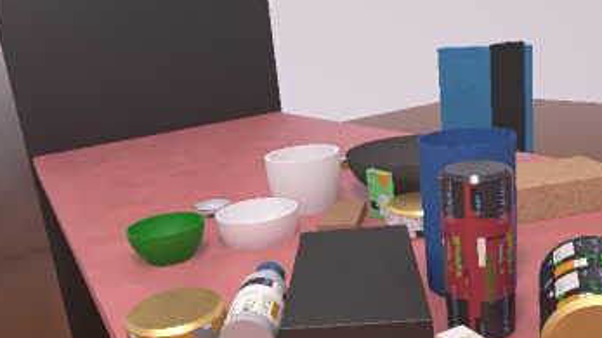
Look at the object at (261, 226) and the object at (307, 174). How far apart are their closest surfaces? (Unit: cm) 3cm.
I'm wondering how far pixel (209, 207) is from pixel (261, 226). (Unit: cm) 22cm.
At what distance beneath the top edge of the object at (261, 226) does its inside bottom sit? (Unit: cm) 3cm.
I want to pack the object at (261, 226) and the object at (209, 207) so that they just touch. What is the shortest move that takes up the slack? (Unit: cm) 7cm.
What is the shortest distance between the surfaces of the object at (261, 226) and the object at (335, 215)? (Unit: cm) 3cm.
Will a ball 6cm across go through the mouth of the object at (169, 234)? Yep.
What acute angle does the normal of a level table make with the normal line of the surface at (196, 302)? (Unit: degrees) 0 deg.
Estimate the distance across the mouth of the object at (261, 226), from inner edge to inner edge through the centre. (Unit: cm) 10cm.
